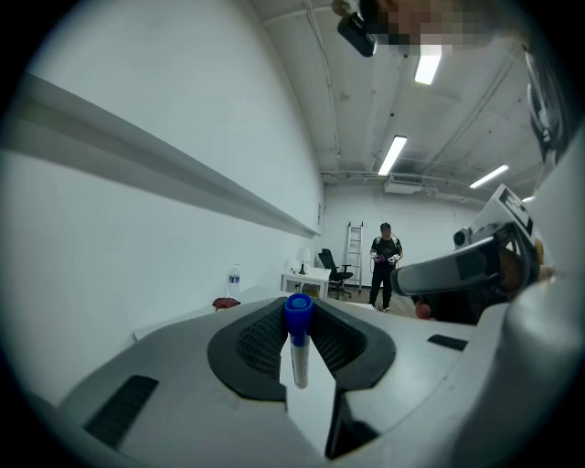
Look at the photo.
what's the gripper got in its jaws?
a marker with a blue cap

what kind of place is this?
it's a plain indoor room with white walls and long ceiling lights.

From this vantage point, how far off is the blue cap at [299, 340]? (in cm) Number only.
9.9

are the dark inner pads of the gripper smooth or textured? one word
textured

